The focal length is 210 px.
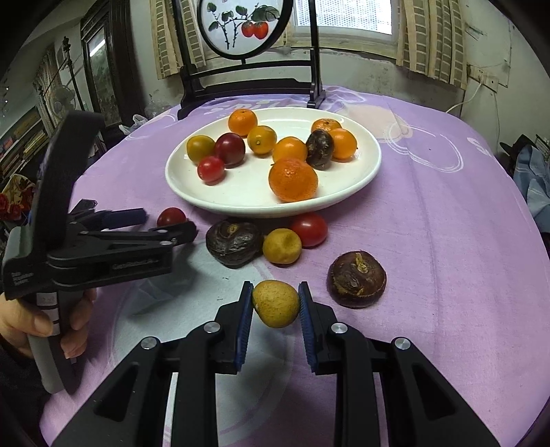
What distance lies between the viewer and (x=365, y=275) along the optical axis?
0.13 metres

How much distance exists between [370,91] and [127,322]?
116.6cm

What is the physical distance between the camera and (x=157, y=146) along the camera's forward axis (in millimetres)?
337

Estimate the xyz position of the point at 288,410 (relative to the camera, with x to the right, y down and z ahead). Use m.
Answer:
(0.008, 0.106, 0.095)

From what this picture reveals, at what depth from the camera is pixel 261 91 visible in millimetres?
422

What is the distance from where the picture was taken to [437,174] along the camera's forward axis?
0.21 meters

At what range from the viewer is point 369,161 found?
20.4 cm

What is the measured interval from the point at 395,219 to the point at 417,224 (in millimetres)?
24

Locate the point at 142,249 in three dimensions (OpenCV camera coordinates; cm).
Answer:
(-7.9, 0.9, 10.6)

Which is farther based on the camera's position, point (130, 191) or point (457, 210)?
point (130, 191)

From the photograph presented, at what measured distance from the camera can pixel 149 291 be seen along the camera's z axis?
0.15 m

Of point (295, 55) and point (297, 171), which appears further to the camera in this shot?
point (295, 55)

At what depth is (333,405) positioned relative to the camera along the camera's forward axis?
9.4cm

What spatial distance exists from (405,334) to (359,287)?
0.05 meters

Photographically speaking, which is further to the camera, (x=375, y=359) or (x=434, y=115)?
(x=434, y=115)

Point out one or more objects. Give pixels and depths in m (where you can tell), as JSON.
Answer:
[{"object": "purple cloth", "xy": [447, 224], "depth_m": 0.165}, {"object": "white oval plate", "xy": [363, 172]}, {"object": "round painted panel", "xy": [246, 27]}, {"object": "dark chestnut", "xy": [235, 243], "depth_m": 0.153}, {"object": "small yellow kumquat", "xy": [276, 303], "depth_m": 0.105}, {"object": "red tomato", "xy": [170, 216], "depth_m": 0.178}]

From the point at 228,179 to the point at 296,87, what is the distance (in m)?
0.33

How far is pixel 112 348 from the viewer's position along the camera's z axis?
118mm
